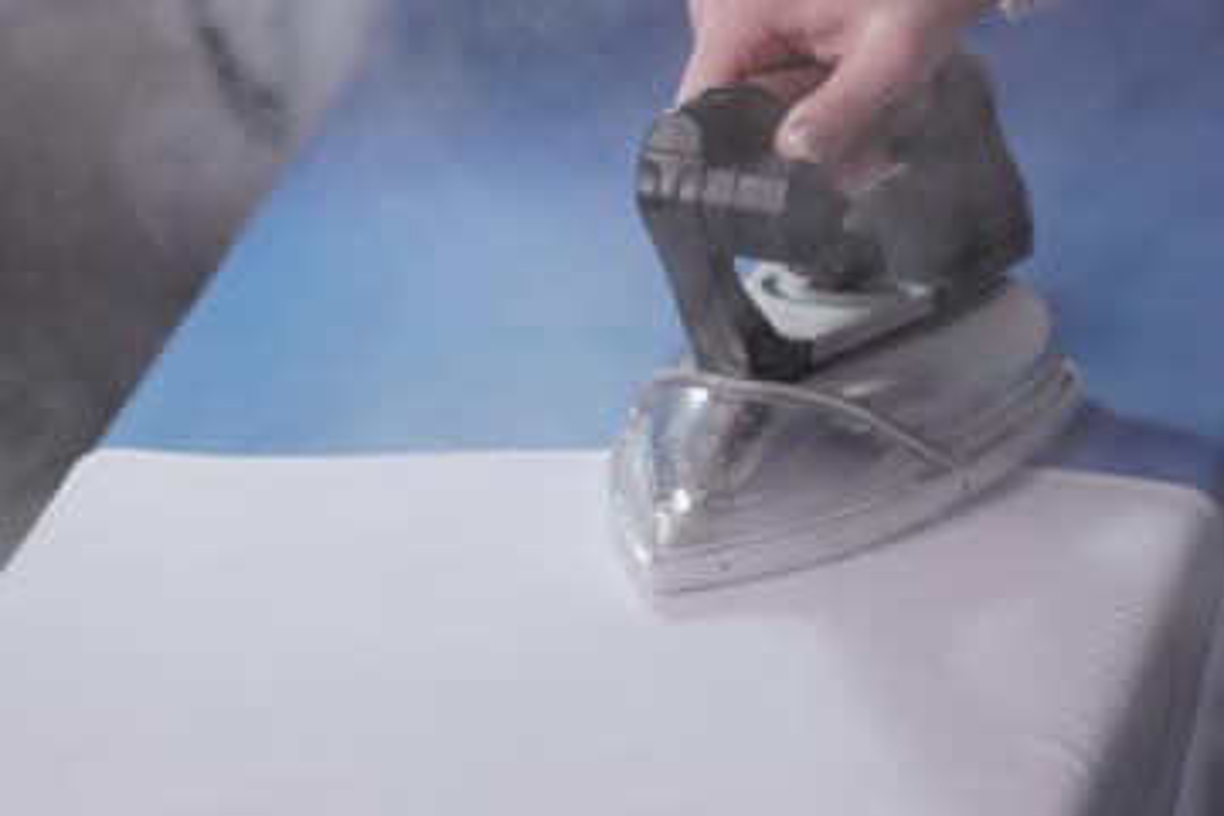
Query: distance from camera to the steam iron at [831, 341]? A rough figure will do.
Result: 111 cm
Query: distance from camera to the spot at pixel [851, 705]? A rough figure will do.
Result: 101 cm
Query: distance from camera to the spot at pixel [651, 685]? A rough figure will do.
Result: 103 cm
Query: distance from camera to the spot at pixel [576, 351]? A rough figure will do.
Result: 122 cm
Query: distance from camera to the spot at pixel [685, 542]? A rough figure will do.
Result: 107 cm
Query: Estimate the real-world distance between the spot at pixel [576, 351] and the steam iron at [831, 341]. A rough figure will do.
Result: 15 cm
